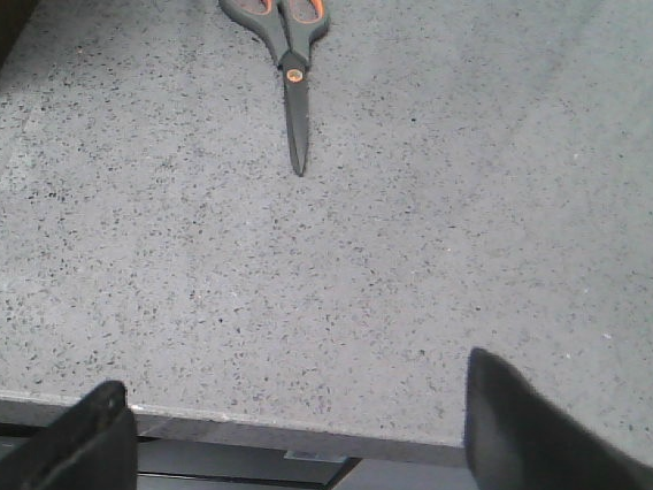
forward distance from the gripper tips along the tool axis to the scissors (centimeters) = 33.2
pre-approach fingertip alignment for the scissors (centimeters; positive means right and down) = (-0.7, -8.0)
